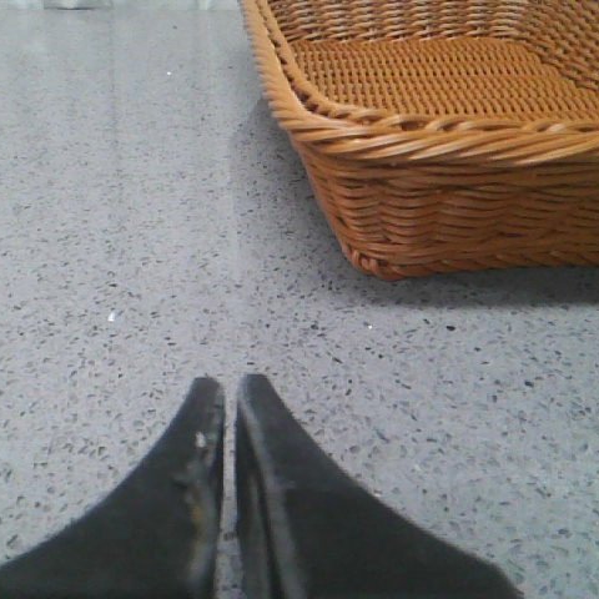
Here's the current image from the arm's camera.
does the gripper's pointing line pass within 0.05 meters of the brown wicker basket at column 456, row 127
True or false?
False

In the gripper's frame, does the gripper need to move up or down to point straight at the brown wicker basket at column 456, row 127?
Up

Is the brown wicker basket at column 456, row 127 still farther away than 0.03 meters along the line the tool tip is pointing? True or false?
True

